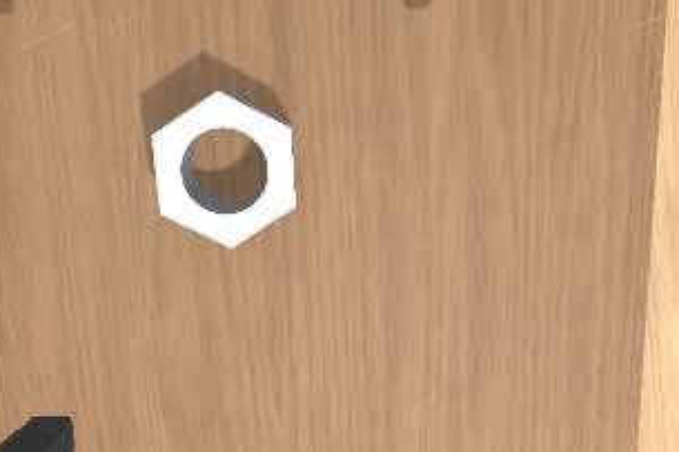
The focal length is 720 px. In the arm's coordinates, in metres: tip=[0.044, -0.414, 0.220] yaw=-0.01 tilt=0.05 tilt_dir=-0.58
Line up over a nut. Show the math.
Nut: pixel (188, 190)
Going straight down, the gripper lands at: (351, 241)
Error right in the image ≈ -0.048 m
Error up in the image ≈ 0.019 m
Image right, in the arm's axes = (cos(yaw), sin(yaw)) = (cos(-0.01), sin(-0.01)) = (1.000, -0.010)
Image up, in the arm's axes = (-sin(yaw), cos(yaw)) = (0.010, 1.000)
Move = error right × image right + error up × image up = -0.048 × (1.000, -0.010) + 0.019 × (0.010, 1.000) = (-0.048, 0.019) m
Target = tip + move = (0.044, -0.414) + (-0.048, 0.019) = (-0.004, -0.395) m
Length of the move = √((-0.048)² + 0.019²) = 0.052 m
Lined up before the move (within 0.02 m)? 0.052 ≥ 0.02, so no
